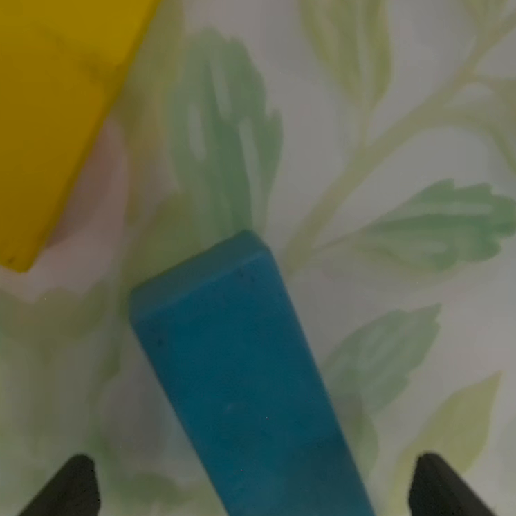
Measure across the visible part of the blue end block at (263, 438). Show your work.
Real size ≈ 2.8 cm
Endpoints: (205, 467), (331, 405)
Size in the image = sqrt((331 - 205)^2 + (467 - 405)^2) = 140 px
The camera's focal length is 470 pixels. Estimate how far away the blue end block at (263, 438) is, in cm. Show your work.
Depth = focal length * real size / size in the image = 470 * 2.8 / 140 = 9.4 cm
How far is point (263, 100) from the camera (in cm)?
9.9
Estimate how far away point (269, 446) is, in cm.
9.4
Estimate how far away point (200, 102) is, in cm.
9.5
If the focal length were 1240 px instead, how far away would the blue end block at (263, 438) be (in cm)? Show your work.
Depth = focal length * real size / size in the image = 1240 * 2.8 / 140 = 24.8 cm
